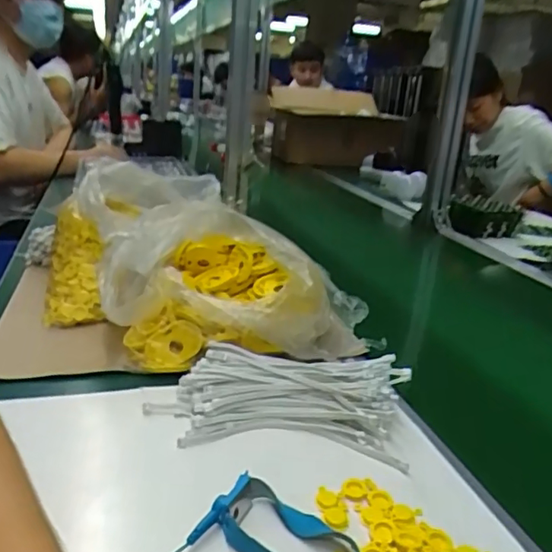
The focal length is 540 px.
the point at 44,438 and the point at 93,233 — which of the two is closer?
the point at 44,438

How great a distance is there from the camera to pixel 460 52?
1073 millimetres

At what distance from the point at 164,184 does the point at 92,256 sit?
14.7 centimetres

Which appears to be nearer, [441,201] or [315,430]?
[315,430]

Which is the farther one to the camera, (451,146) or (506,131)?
(506,131)

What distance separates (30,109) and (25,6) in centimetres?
26.9

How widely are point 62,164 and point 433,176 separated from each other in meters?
0.867

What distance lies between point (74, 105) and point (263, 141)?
90.9 cm

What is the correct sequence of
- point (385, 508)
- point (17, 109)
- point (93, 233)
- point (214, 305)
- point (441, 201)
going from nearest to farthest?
point (385, 508), point (214, 305), point (93, 233), point (441, 201), point (17, 109)

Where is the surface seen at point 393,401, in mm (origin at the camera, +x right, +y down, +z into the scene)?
(97, 103, 446)

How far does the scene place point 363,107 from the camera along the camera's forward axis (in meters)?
2.095

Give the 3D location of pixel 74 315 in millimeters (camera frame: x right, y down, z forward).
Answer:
(-217, 43, 580)

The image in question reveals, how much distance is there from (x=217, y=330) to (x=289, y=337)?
0.219 ft

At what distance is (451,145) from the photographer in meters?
1.175

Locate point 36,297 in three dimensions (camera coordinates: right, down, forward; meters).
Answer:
(-0.336, 0.030, 0.759)

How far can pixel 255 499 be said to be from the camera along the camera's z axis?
0.359m

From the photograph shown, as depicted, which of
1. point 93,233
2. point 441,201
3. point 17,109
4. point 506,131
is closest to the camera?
point 93,233

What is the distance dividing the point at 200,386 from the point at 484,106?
1462 mm

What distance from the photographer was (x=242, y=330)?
1.616 feet

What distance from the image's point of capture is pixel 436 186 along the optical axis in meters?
1.138

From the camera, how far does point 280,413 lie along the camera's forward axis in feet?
1.451

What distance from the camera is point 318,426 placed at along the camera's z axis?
0.433 meters

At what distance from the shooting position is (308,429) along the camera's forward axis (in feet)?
1.423
